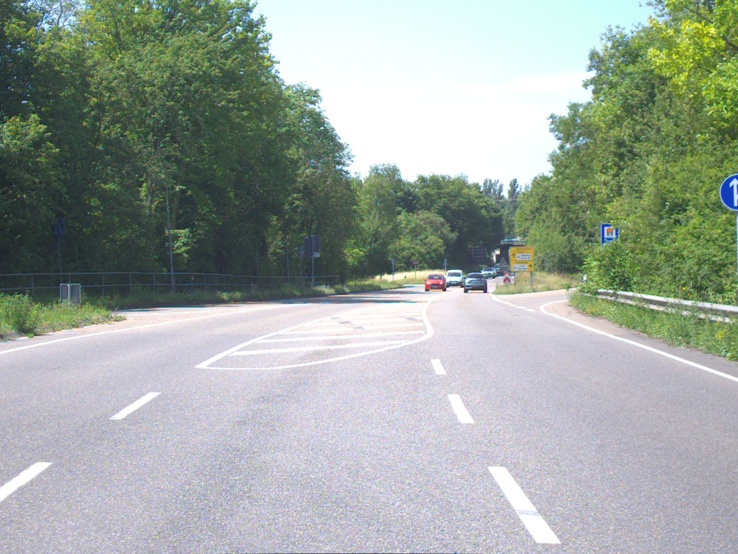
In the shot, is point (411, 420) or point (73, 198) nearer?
point (411, 420)

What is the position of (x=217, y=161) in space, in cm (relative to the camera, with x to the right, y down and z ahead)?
(-702, -530, 7299)

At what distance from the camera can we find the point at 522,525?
29.0 feet

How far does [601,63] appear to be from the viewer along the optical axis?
6477 centimetres

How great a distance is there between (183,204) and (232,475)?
63337 mm

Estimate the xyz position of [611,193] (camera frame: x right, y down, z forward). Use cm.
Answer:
(964, -331, 6296)

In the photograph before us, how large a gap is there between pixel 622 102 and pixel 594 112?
143cm

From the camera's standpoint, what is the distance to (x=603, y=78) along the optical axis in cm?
6507

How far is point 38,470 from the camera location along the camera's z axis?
10.9 metres

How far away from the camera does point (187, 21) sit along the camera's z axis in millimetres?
70032

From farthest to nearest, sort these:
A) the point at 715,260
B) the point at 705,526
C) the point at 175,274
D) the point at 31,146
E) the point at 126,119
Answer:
the point at 175,274 → the point at 126,119 → the point at 31,146 → the point at 715,260 → the point at 705,526

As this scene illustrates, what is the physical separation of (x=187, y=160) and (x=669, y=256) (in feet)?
116

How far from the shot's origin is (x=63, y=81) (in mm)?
59670

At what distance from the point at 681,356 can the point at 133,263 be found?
4431 cm

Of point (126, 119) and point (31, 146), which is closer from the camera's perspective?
point (31, 146)

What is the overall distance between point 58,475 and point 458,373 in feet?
34.0

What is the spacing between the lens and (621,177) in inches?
2409

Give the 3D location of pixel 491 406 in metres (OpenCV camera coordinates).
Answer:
(1.21, 1.28, 15.73)

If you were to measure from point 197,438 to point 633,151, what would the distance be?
45.3 metres

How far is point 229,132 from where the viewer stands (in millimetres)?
72841

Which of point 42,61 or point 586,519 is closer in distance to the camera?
point 586,519

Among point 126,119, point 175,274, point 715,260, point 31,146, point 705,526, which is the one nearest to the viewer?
point 705,526

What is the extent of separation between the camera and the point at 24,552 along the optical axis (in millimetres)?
7872
